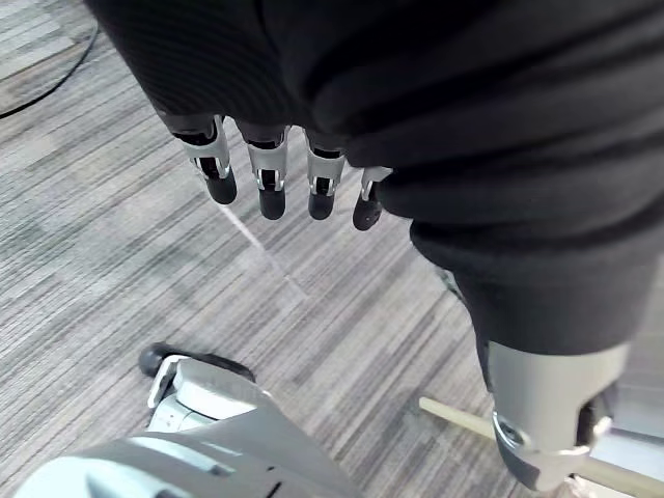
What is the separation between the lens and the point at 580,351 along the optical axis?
0.074 meters

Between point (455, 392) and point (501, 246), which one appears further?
point (455, 392)

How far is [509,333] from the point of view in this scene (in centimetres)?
7.9

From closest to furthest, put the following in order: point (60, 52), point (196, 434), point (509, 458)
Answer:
point (509, 458)
point (196, 434)
point (60, 52)

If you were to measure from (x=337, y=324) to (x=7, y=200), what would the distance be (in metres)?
0.561

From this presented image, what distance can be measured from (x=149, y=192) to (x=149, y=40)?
1.845ft

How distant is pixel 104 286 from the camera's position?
497 mm

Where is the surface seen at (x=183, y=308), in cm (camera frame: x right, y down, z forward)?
(-26.2, 8.3, 52.4)

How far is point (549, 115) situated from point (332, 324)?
573 mm

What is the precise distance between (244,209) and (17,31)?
0.478 metres

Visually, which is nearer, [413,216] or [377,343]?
[413,216]

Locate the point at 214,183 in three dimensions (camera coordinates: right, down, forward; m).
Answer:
(-0.066, -0.040, 0.165)

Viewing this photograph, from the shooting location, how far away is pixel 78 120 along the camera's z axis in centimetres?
52.3

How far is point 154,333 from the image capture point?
0.506 metres

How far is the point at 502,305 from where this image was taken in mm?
74

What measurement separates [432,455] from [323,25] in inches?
27.97

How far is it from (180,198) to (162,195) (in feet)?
0.091

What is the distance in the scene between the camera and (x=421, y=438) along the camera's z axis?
1.970 ft

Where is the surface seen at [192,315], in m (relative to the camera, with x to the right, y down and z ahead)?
(-0.248, 0.095, 0.526)

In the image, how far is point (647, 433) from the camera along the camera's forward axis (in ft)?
2.066

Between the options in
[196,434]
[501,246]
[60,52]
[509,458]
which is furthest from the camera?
[60,52]

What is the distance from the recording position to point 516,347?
0.266 feet

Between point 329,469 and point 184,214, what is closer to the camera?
point 329,469
